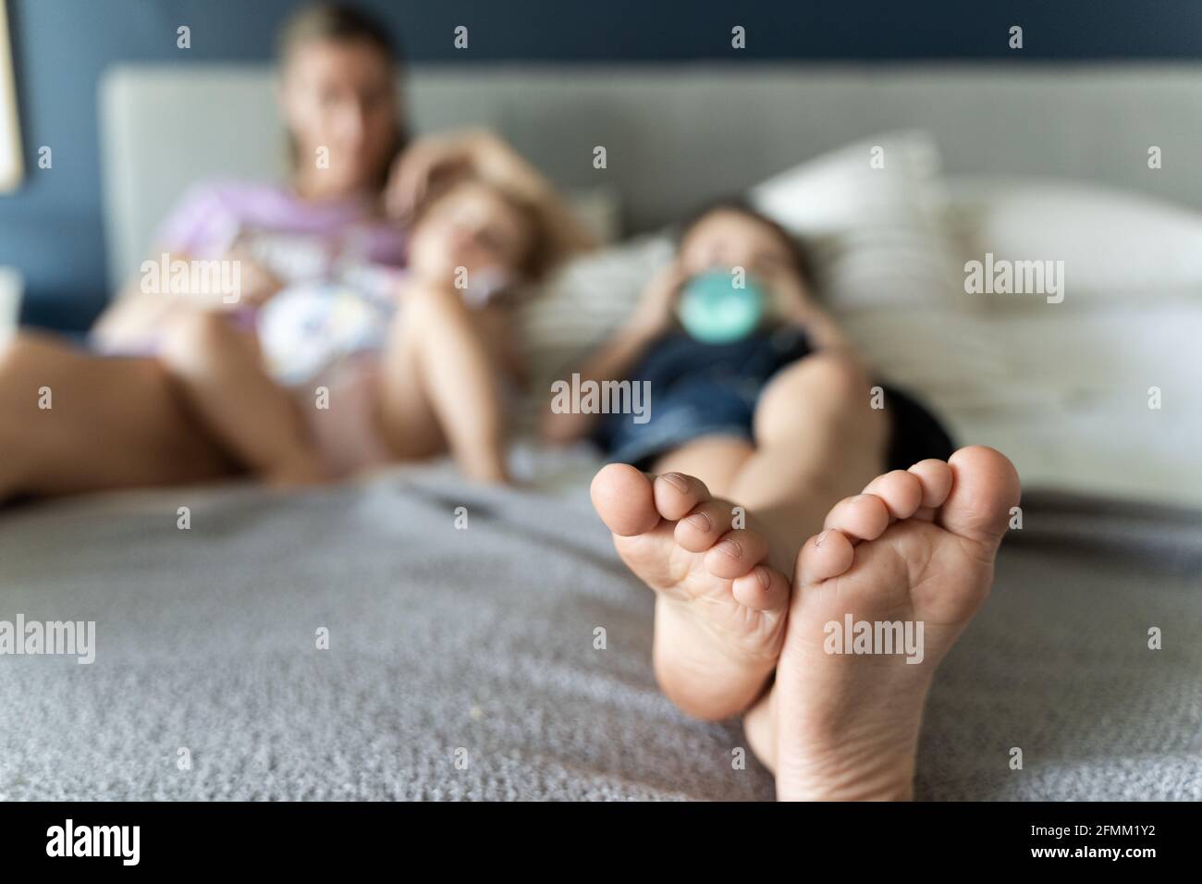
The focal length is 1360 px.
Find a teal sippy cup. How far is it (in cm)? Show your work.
Position in the image: (720, 307)
Opposite edges: (677, 308), (766, 303)
Apparent size = √((766 - 677)² + (308 - 303)²) = 89 px
True size ≈ 8.9 cm
Depth = focal length × true size / apparent size = 1360 × 8.9 / 89 = 136.0 cm
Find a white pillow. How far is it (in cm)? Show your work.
Position in the image: (870, 223)
Opposite edges: (793, 167), (962, 290)
Apparent size = √((962 - 793)² + (290 - 167)²) = 209 px
True size ≈ 24.7 cm
Depth = focal length × true size / apparent size = 1360 × 24.7 / 209 = 160.7 cm
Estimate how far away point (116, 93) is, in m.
1.921
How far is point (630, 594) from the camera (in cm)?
98.7
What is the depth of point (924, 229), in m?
1.606
